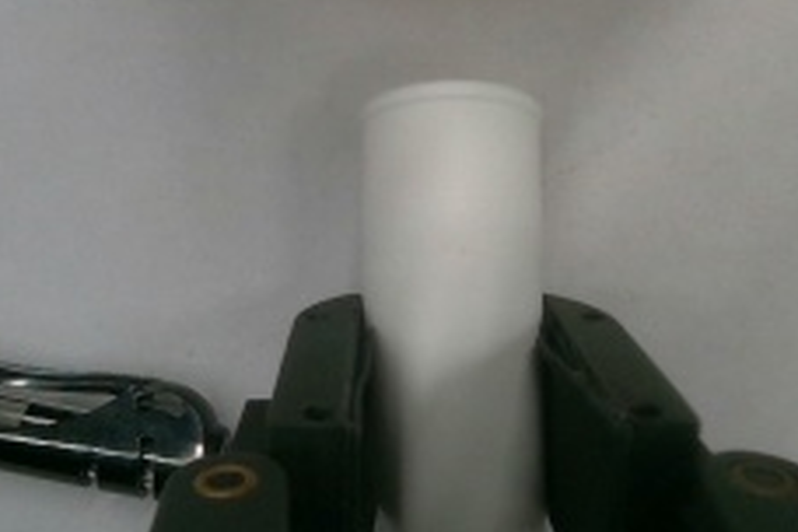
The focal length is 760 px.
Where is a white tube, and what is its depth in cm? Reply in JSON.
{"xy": [453, 166], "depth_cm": 8.0}
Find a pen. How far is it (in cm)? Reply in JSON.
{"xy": [103, 428], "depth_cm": 10.1}
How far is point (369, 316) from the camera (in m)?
0.084
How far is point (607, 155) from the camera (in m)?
0.117
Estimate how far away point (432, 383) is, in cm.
7.8
